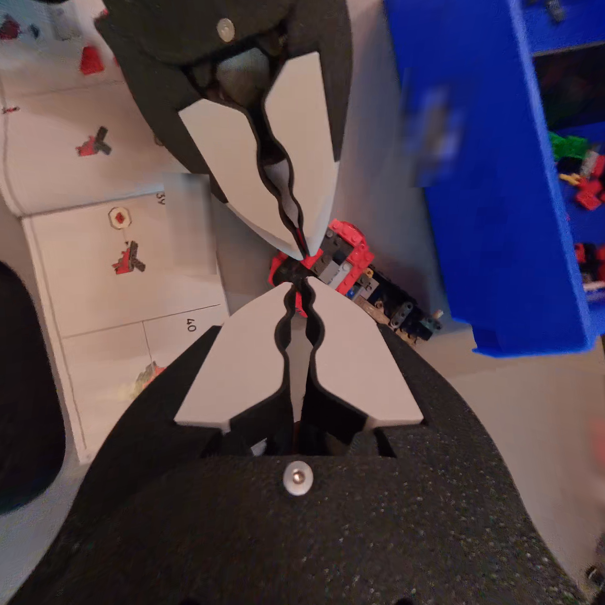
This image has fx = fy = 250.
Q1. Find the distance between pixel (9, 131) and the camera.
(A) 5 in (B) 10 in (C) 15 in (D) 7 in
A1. D

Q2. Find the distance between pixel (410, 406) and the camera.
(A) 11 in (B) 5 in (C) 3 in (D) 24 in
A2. C

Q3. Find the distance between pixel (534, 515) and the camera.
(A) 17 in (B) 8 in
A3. B

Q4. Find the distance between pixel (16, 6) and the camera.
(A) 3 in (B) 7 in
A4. B

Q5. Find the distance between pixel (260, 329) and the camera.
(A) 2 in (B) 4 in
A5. B

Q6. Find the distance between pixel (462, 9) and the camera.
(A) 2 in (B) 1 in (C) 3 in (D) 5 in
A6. D

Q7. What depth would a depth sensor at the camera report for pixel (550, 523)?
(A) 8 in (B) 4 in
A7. A

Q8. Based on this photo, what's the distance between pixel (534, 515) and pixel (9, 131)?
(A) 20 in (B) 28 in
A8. A

